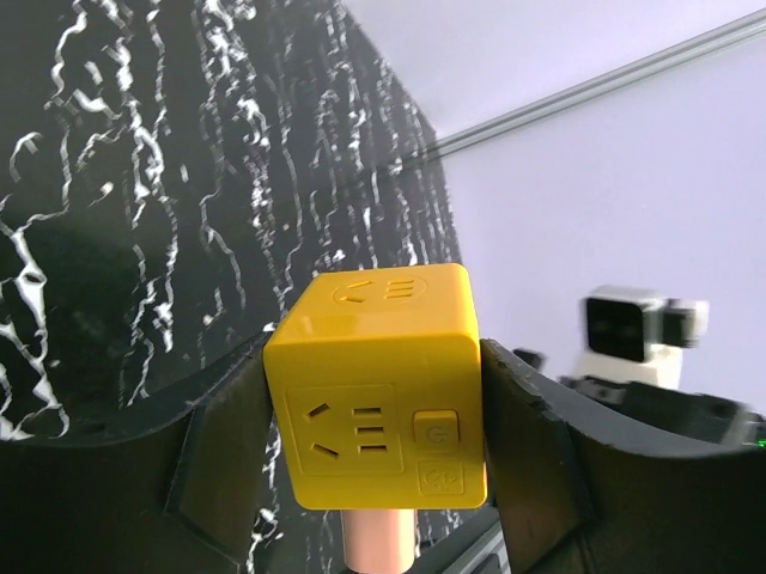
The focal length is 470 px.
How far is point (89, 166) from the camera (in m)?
0.24
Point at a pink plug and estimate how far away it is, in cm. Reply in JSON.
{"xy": [380, 542], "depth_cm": 15.6}
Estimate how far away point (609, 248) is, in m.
0.81
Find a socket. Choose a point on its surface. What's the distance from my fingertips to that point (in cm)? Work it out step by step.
Where the fingertips would meet: pixel (378, 352), depth ≈ 14.9 cm
Socket: pixel (381, 383), depth ≈ 12.1 cm
Forward = object depth - fingertip depth = 12.1 - 14.9 = -2.8 cm
Right of the fingertips ≈ 0.1 cm
Down from the fingertips ≈ 0.4 cm
Distance = sqrt(forward^2 + right^2 + down^2) = sqrt((-2.8)^2 + 0.1^2 + 0.4^2) = 2.8 cm
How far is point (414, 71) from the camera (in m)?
0.81
